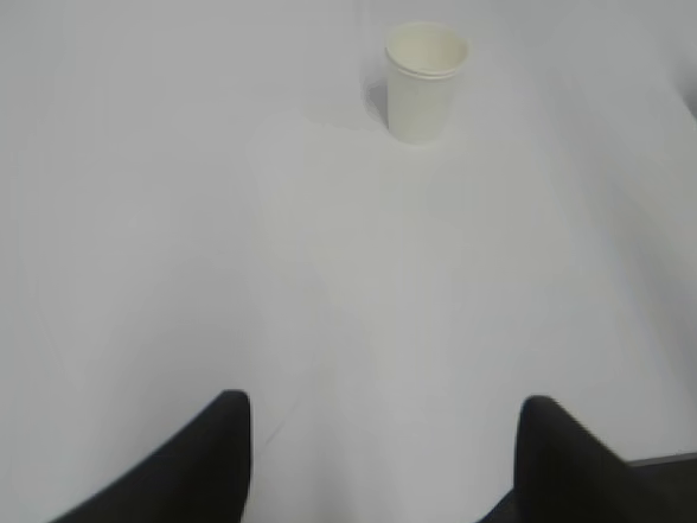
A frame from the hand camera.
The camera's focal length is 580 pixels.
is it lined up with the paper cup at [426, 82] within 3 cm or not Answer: No.
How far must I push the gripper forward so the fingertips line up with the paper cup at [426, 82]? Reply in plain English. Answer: 39.7 cm from the fingertips.
